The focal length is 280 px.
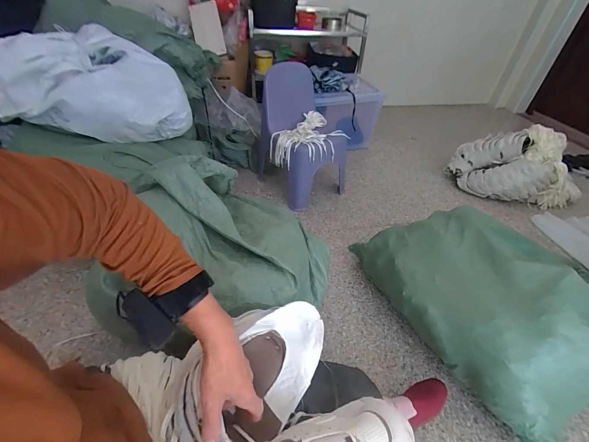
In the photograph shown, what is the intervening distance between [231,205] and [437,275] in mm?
648

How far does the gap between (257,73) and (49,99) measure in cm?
117.3

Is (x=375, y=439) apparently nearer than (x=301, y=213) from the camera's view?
Yes

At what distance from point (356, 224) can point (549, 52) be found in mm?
1966

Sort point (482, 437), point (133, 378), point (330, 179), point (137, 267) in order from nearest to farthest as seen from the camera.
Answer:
1. point (137, 267)
2. point (133, 378)
3. point (482, 437)
4. point (330, 179)

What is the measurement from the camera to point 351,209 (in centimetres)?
143.1

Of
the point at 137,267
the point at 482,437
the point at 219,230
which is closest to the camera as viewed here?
the point at 137,267

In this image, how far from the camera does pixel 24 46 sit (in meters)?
0.94

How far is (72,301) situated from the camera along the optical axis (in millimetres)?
988

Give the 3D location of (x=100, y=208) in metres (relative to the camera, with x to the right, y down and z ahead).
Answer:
(-0.201, -0.013, 0.293)

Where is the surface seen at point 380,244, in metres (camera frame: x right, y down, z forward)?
(0.312, 0.086, 1.030)

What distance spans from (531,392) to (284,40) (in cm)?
200.4

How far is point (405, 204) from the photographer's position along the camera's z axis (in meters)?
1.46

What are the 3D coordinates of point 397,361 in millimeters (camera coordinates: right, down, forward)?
(326, 443, 894)

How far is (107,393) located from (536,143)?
1.84 meters

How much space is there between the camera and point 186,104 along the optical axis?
116.6cm

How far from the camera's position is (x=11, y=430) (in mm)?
200

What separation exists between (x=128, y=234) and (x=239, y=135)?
4.603ft

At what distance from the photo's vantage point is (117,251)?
0.32m

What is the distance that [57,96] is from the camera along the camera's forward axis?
3.148 feet

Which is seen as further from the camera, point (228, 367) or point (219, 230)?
point (219, 230)

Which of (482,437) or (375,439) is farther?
(482,437)

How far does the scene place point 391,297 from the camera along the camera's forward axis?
918mm
